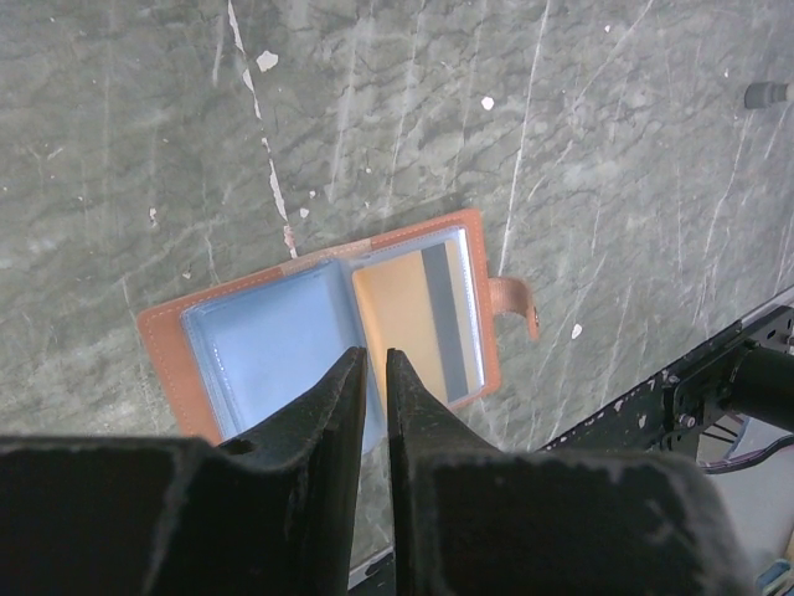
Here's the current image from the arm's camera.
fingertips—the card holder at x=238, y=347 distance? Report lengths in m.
approximately 0.079 metres
